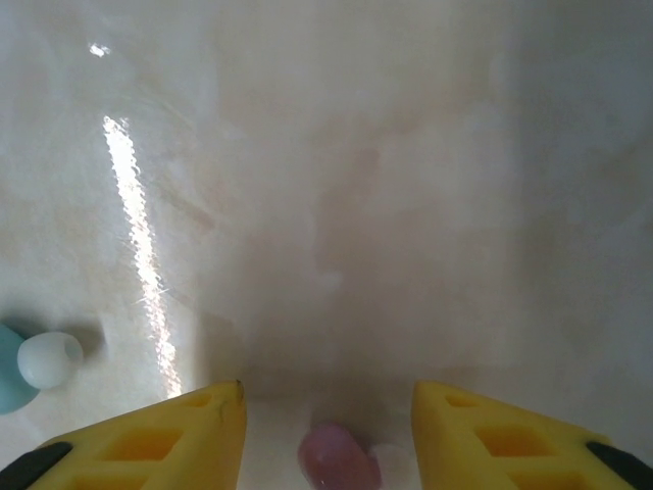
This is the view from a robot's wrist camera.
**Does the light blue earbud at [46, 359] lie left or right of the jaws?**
left

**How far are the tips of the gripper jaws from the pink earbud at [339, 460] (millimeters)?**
13

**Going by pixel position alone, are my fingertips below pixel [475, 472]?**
no

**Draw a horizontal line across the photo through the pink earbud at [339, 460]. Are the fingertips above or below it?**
above

